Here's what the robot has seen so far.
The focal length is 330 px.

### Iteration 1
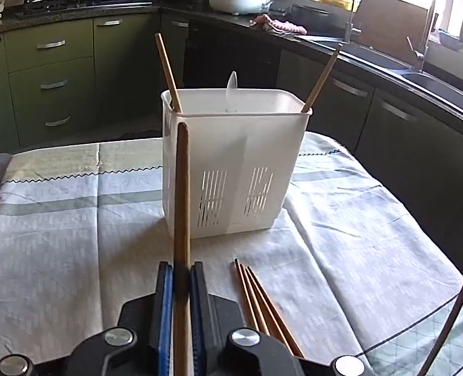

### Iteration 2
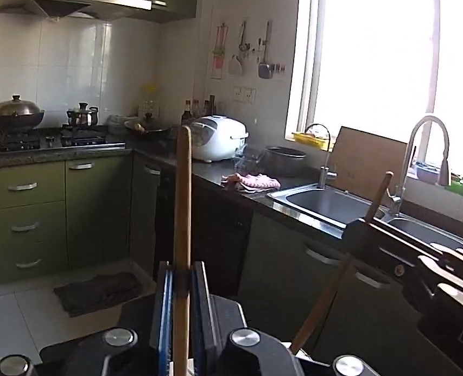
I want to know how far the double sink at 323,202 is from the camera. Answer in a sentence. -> Measured from the camera, the double sink at 323,202 is 1.31 metres away.
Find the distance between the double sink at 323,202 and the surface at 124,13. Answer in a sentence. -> Going straight from the double sink at 323,202 to the surface at 124,13 covers 1.61 metres.
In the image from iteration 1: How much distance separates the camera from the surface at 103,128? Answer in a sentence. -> The camera depth at the surface at 103,128 is 1.87 metres.
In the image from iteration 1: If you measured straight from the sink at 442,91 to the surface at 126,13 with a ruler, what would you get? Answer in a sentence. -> In the real scene, the sink at 442,91 and the surface at 126,13 are separated by 1.54 metres, point to point.
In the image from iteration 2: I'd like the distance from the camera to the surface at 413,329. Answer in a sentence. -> From where the picture was taken, the surface at 413,329 is about 0.79 metres away.
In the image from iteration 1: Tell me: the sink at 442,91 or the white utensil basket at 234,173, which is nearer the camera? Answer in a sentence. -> Between the white utensil basket at 234,173 and the sink at 442,91, the nearer to the camera turns out to be the white utensil basket.
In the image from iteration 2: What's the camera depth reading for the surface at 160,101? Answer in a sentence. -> The picture puts the surface at 160,101 at a depth of 2.27 metres.
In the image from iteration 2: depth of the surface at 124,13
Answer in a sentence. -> Looking through the camera, the surface at 124,13 is about 1.81 metres away.
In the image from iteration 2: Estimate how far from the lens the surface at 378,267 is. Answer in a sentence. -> Seen from the camera, the surface at 378,267 lies at a depth of 0.14 metres.
